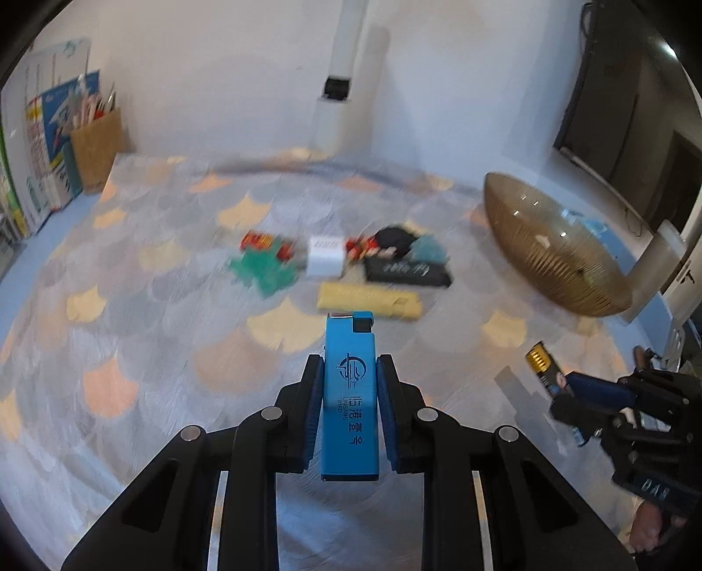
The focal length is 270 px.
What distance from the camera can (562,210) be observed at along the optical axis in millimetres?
327

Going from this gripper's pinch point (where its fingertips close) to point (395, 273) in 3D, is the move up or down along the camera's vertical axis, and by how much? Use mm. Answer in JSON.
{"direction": "up", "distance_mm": 51}

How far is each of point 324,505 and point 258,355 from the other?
0.100m

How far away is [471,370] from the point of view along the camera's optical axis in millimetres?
182

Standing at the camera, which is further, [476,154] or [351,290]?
[476,154]

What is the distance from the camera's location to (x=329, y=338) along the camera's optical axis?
0.123 m

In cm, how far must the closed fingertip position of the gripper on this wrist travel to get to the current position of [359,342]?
1.6

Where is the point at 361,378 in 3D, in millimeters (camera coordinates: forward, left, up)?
(109, -6, -36)

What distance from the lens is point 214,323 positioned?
0.172 metres

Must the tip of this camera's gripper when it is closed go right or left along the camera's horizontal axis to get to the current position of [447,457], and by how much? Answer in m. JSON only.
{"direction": "right", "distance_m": 0.026}

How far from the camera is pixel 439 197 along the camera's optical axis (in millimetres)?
356

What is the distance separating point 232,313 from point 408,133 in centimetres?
37.5

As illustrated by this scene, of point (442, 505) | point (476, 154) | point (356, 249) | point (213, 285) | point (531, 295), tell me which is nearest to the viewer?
point (442, 505)

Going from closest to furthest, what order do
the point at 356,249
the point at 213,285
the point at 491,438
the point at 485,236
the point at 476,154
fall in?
the point at 491,438 → the point at 213,285 → the point at 356,249 → the point at 485,236 → the point at 476,154

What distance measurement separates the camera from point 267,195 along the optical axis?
0.880 ft

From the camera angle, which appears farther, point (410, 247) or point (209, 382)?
point (410, 247)

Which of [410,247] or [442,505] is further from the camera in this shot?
[410,247]

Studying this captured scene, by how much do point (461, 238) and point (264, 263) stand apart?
23.3 centimetres

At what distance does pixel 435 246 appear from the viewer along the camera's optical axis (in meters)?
0.246

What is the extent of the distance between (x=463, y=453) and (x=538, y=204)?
1.492 ft

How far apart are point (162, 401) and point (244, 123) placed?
38.6 centimetres

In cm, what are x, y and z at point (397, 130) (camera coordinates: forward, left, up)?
(36.5, -7.8, 25.6)

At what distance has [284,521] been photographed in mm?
98

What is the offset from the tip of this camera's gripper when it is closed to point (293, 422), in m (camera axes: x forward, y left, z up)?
(-0.055, 0.017, -0.005)

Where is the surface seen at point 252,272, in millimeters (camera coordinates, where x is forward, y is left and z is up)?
(195, 72, 15)

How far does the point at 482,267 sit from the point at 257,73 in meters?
0.401

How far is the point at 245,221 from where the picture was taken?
0.248 m
